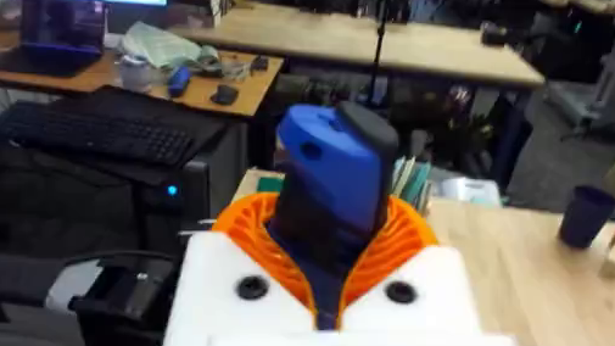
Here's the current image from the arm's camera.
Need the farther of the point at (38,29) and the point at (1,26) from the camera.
point at (1,26)
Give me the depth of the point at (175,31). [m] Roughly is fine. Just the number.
2.2
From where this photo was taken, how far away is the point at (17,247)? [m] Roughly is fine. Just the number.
1.9
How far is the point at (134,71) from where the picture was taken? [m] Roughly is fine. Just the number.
1.4
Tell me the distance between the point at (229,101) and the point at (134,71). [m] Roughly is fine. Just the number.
0.3
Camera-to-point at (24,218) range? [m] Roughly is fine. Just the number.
2.0
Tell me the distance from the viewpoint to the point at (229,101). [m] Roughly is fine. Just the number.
1.5
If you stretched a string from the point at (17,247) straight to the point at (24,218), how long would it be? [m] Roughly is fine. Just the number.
0.2
